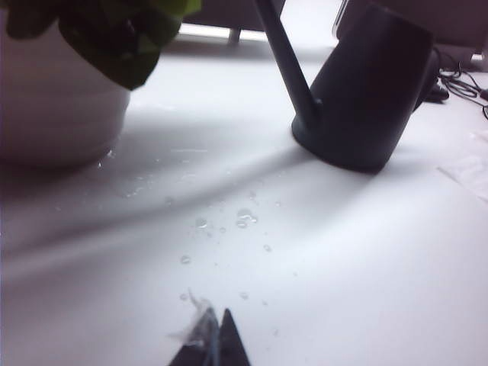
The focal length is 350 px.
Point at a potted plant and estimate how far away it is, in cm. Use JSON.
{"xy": [73, 99], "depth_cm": 25.5}
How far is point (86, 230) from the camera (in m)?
0.260
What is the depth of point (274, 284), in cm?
26.6
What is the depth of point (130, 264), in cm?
24.7
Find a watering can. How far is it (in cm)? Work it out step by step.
Location: (380, 72)
Edges: (341, 166), (346, 33)
Apparent size = √((346 - 341)² + (166 - 33)²) = 133 px
Physical size ≈ 15.4 cm
Depth = focal length · physical size / apparent size = 350 · 15.4 / 133 = 40.5 cm
